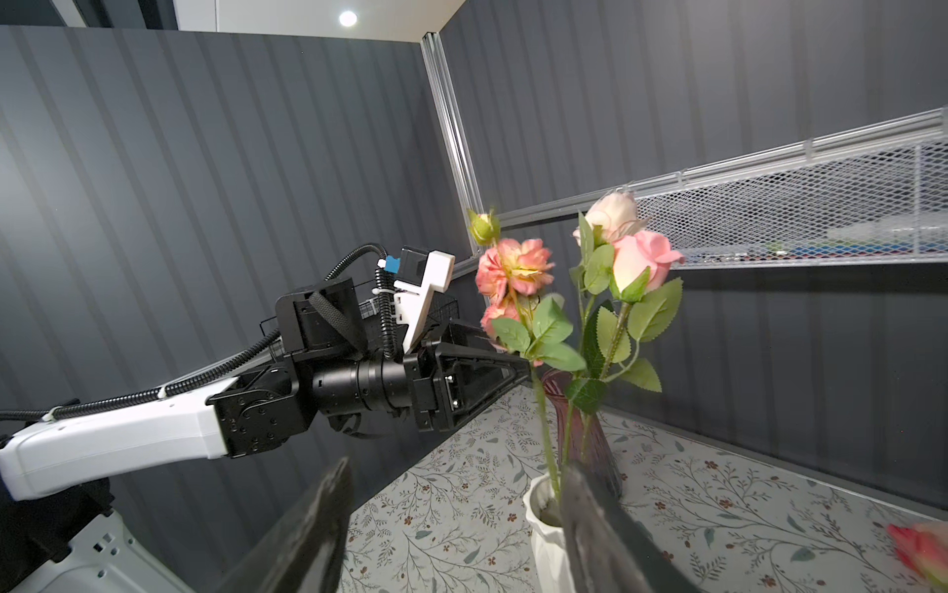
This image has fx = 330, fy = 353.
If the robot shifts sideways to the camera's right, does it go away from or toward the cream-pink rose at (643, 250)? toward
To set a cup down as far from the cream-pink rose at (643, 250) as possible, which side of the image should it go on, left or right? left
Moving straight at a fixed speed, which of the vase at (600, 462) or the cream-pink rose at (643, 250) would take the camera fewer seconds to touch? the cream-pink rose
